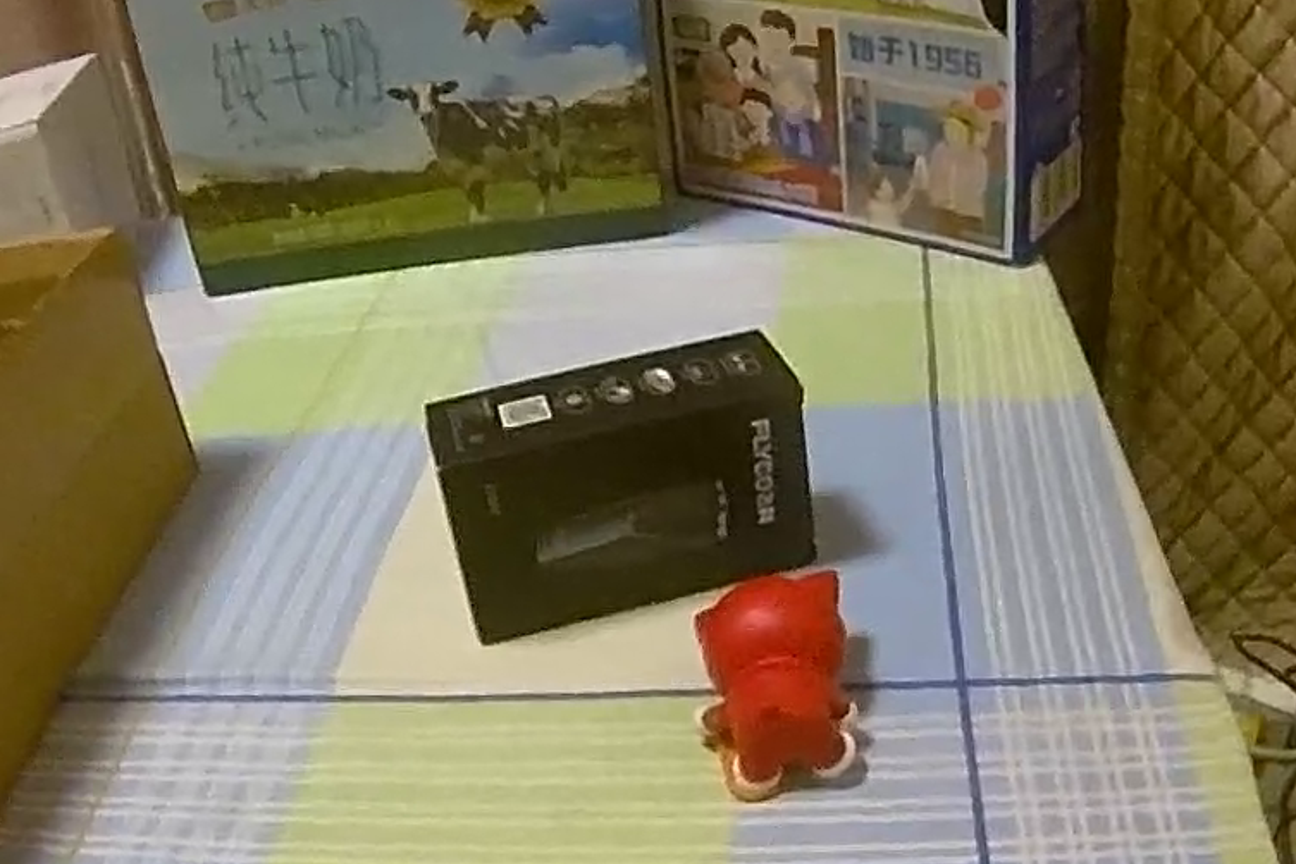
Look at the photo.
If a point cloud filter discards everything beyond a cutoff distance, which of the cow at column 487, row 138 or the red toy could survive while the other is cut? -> the red toy
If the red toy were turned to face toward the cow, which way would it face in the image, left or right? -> left
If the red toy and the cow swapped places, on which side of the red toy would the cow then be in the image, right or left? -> right
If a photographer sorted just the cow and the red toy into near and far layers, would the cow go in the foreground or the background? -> the background
